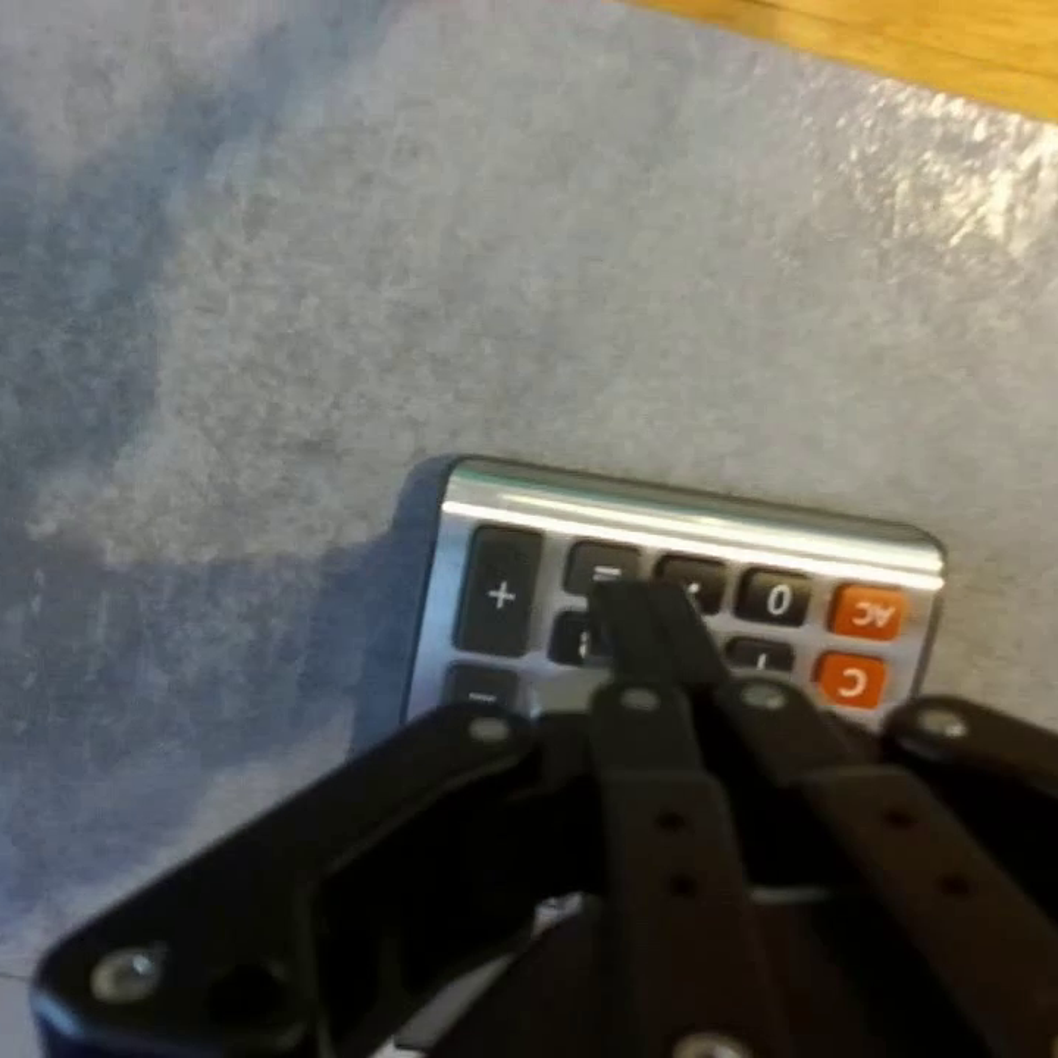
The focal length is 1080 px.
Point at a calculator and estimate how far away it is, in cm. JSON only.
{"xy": [811, 582], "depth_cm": 21.0}
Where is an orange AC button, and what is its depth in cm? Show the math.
Pixel: (870, 607)
Opposite edges: (834, 606), (905, 617)
Size in pixels = sqrt((905 - 834)**2 + (617 - 606)**2) = 72 px
Actual size ~ 1.5 cm
Distance from the camera = focal length * actual size / size in pixels = 1080 * 1.5 / 72 = 22.5 cm
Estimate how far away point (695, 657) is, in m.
0.140
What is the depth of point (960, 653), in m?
0.229
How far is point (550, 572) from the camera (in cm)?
20.6
